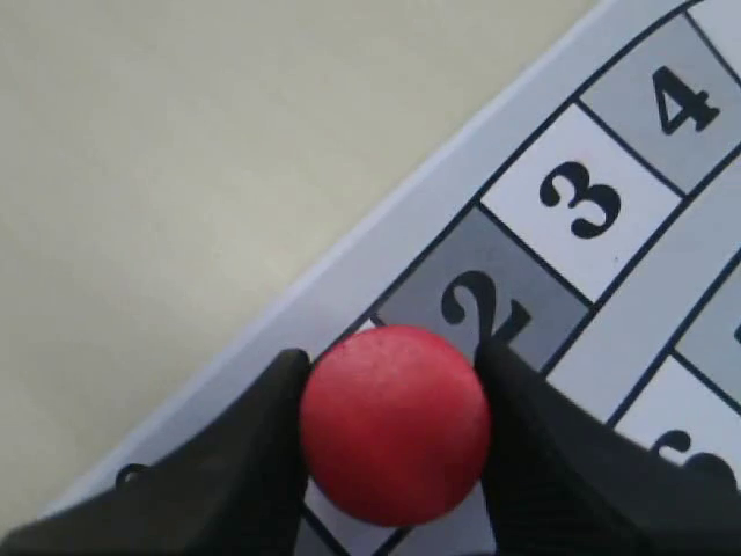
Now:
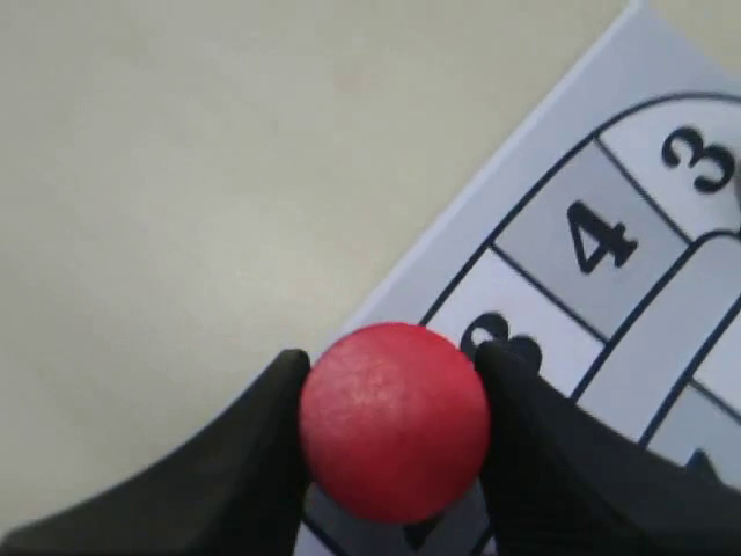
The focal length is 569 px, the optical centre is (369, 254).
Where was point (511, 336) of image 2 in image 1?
[591, 184]
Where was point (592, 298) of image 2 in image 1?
[672, 157]
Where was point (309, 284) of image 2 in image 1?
[396, 123]
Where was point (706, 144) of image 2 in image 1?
out of view
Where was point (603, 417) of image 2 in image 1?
[676, 264]
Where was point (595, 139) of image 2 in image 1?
[683, 12]
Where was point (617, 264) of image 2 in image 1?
[698, 128]
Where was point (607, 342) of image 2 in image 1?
[685, 196]
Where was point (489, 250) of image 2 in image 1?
[573, 106]
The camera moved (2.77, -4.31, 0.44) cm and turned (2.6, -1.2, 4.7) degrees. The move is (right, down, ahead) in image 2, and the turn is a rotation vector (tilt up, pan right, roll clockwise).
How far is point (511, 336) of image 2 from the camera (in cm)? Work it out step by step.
Match in image 1: (591, 184)
Lens distortion: small
With the camera's turn undone = (591, 184) rotated by (-2.6, 1.2, -4.7) degrees = (598, 191)
Shift in y = 191 − 336 = -145 px
Pixels from centre = 191 − 254 = -63 px
Depth = (focal length × move down − pixels from centre × move ahead) / shift = (569 × (-4.31) − (-63) × 0.44) / (-145) = (-2452.39 − (-27.72)) / (-145) = -2424.67 / (-145) = 16.7 cm
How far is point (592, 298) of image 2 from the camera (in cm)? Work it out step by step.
Match in image 1: (672, 157)
Lens distortion: small
With the camera's turn undone = (672, 157) rotated by (-2.6, 1.2, -4.7) degrees = (677, 157)
Shift in y = 157 − 298 = -141 px
Pixels from centre = 157 − 254 = -97 px
Depth = (focal length × move down − pixels from centre × move ahead) / shift = (569 × (-4.31) − (-97) × 0.44) / (-141) = (-2452.39 − (-42.68)) / (-141) = -2409.71 / (-141) = 17.1 cm
